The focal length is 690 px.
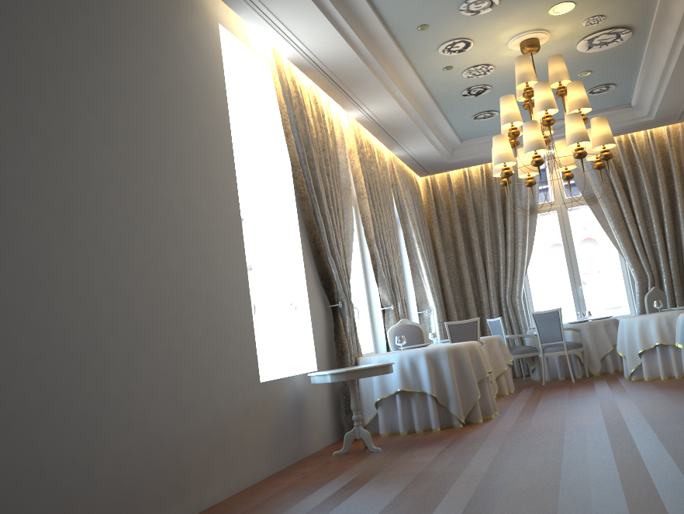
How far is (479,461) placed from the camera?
5078mm

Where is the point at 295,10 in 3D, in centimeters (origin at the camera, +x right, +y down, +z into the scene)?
(-43, -227, 629)

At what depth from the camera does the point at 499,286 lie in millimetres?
12871

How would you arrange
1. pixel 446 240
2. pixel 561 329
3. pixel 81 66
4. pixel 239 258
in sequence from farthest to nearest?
pixel 446 240 → pixel 561 329 → pixel 239 258 → pixel 81 66

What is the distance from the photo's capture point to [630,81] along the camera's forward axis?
10308mm

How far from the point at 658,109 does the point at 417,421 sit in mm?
7215

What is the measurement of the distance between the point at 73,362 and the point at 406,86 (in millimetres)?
6436

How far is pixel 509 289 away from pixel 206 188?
27.4 ft

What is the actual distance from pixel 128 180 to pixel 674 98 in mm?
9191

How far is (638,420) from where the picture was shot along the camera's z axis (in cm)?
589

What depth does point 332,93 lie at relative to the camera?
847 cm

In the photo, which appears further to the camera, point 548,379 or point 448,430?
point 548,379

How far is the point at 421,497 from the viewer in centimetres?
421

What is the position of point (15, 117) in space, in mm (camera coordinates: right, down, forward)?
(-1744, -745, 3686)

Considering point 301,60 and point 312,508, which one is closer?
point 312,508

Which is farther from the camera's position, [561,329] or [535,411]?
[561,329]

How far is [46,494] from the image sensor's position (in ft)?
11.4

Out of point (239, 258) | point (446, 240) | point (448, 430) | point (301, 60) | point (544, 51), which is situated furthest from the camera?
point (446, 240)

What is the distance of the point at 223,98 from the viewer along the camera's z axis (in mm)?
6160

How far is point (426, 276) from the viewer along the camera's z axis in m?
11.9

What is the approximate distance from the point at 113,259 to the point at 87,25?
1532 millimetres

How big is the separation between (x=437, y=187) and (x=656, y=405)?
7601mm

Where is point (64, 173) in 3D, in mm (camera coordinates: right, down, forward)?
(-1599, -482, 3980)
